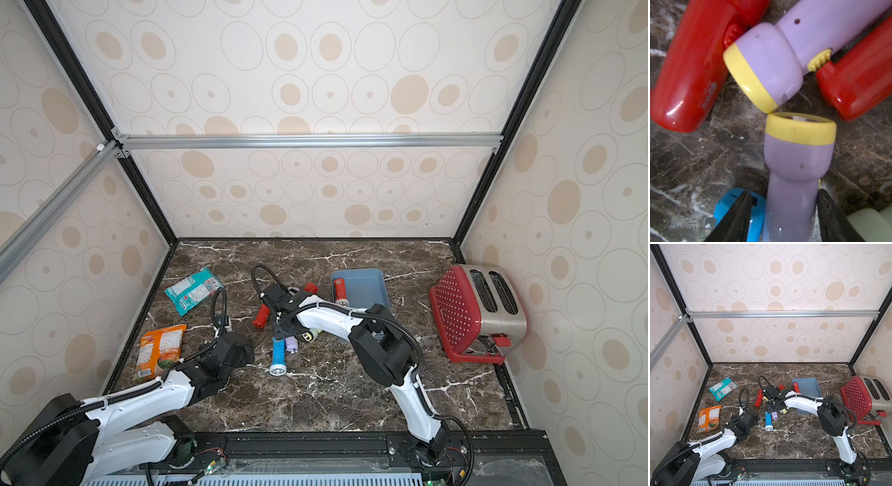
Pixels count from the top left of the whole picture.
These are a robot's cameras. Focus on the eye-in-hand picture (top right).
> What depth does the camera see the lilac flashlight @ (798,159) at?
7.1 centimeters
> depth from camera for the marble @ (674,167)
14.0 centimeters
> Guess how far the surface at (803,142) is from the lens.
6.9 centimeters
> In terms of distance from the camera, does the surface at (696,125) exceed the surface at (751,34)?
Yes
